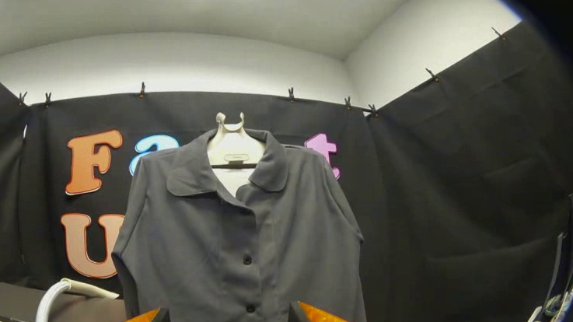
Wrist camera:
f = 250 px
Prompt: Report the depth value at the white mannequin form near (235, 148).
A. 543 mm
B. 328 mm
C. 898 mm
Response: A

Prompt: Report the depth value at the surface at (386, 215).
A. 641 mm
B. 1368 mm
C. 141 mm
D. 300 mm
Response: B

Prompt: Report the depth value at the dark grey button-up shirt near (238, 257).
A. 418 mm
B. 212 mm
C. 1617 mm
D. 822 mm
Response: A

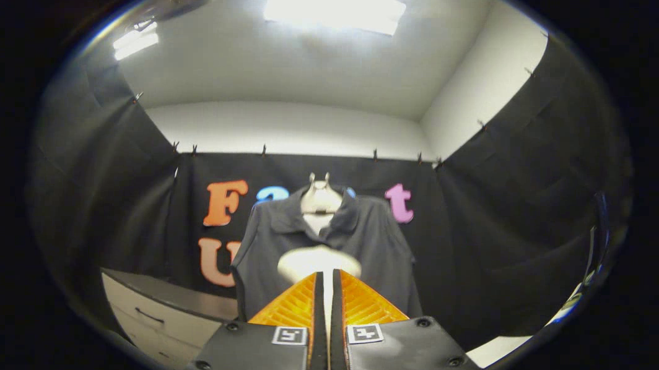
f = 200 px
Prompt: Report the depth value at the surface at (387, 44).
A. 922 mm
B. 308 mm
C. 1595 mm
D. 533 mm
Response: C

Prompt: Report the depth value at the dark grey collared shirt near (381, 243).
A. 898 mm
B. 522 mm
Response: B

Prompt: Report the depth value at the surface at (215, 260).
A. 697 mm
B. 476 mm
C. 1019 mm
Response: C

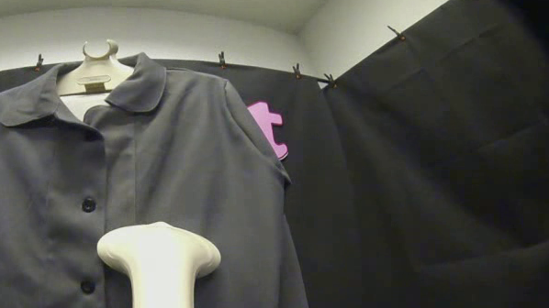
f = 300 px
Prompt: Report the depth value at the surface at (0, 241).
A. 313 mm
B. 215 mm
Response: B

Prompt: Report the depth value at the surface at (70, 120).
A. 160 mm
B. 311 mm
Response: B

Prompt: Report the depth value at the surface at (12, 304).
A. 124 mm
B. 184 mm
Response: B

